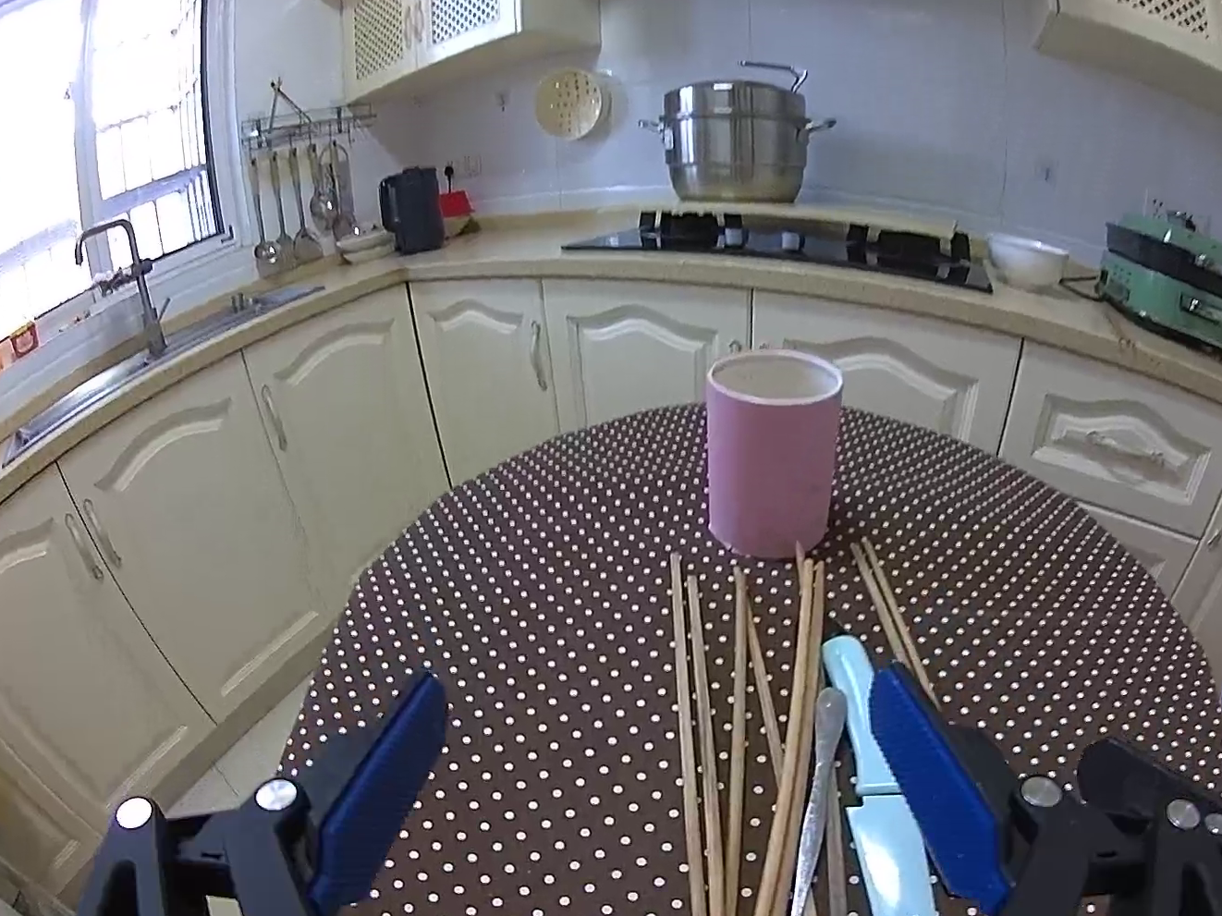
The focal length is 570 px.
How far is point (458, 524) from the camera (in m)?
0.405
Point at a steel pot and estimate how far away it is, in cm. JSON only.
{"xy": [738, 142], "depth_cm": 86.8}
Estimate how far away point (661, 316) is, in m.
0.908
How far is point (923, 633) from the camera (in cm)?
29.7
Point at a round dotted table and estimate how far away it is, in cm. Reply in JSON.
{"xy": [507, 641], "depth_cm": 31.0}
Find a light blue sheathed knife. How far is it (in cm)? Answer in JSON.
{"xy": [885, 845], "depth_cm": 19.1}
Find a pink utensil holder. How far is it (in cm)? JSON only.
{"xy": [775, 457], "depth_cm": 31.8}
